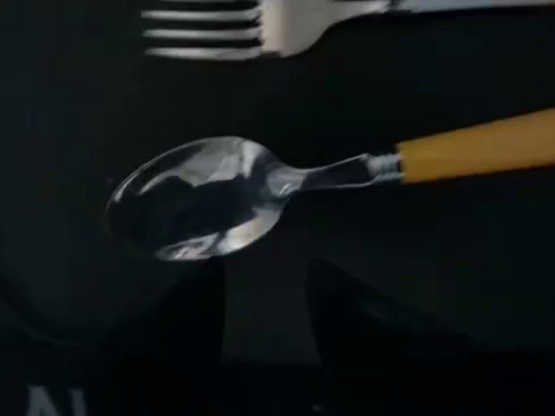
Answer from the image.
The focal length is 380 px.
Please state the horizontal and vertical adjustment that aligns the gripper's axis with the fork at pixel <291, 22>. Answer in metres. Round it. 0.01 right, 0.07 up
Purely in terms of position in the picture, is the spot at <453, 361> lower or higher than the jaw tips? lower
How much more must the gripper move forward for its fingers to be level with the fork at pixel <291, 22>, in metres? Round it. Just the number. 0.04
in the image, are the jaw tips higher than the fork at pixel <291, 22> no
